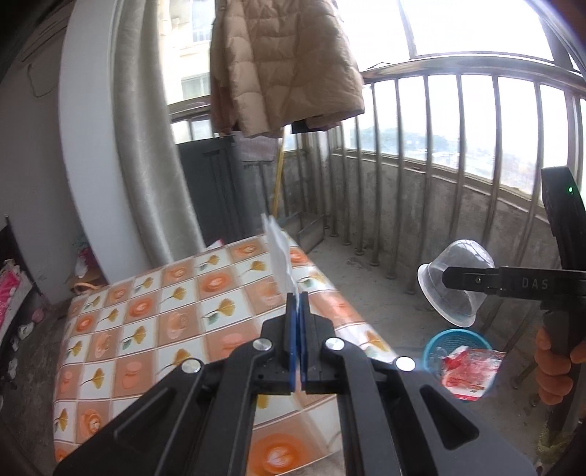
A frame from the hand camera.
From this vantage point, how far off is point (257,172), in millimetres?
Approximately 1523 mm
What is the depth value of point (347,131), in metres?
Approximately 1.080 m
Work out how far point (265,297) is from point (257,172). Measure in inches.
Approximately 50.8 in
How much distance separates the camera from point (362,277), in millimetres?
Approximately 1116 mm
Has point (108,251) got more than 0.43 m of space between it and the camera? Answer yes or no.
Yes
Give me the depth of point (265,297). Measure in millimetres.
Approximately 410 mm
